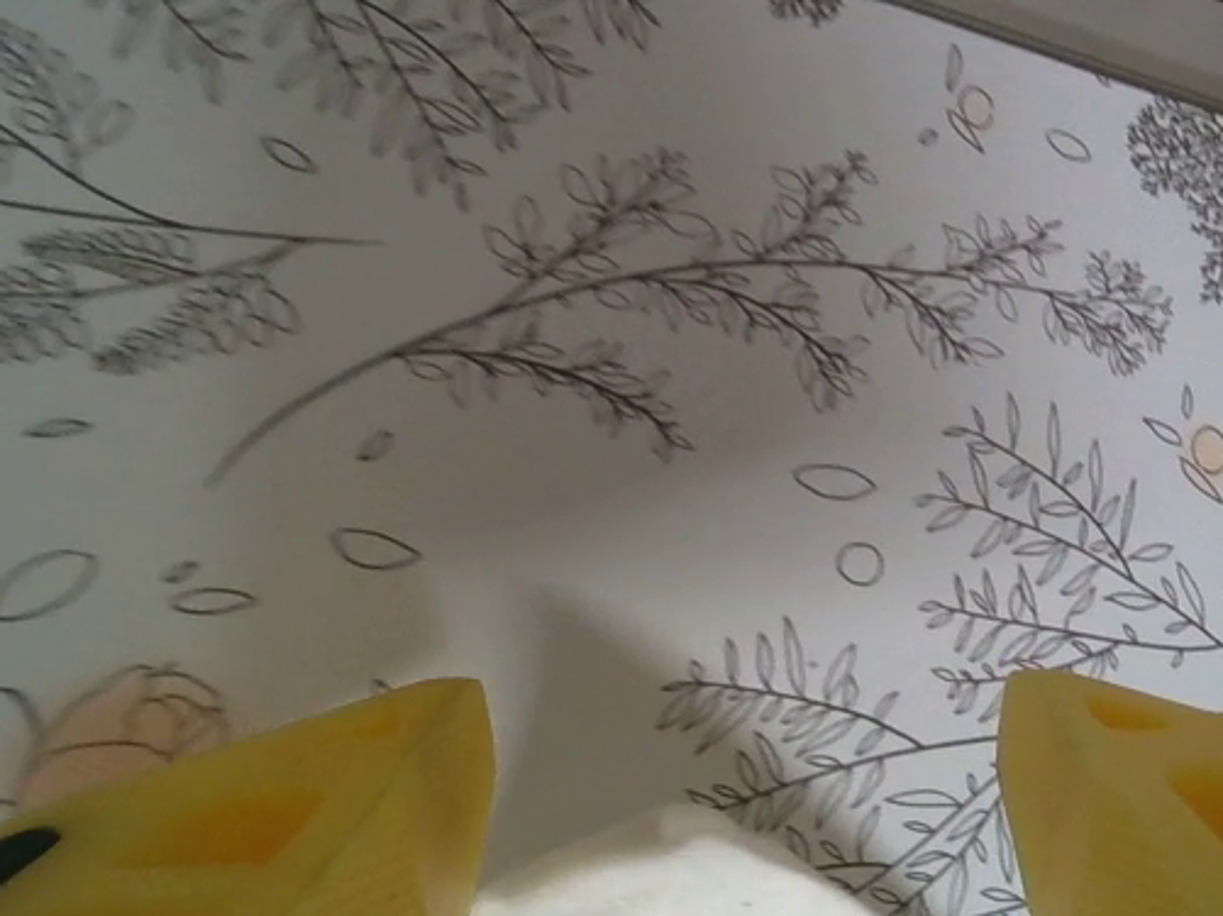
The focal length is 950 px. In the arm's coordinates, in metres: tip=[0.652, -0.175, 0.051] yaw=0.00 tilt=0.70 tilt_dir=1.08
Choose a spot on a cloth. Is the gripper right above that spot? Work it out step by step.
Cloth: pixel (679, 880)
Where the gripper would land: (677, 682)
Gap right in the picture ~ 0.000 m
Gap up in the picture ~ -0.023 m
Picture right, in the arm's axes = (cos(yaw), sin(yaw)) = (cos(0.00), sin(0.00)) = (1.000, 0.000)
Picture up, in the arm's axes = (-sin(yaw), cos(yaw)) = (0.000, 1.000)
Move = gap right * picture right + gap up * picture up = 0.000 * (1.000, 0.000) + (-0.023) * (0.000, 1.000) = (0.000, -0.023) m
New position = tip + move = (0.652, -0.175) + (0.000, -0.023) = (0.652, -0.198) m
Distance to move = sqrt(0.000**2 + (-0.023)**2) = 0.023 m
Lined up (within 0.02 m)? 0.023 >= 0.02, so no
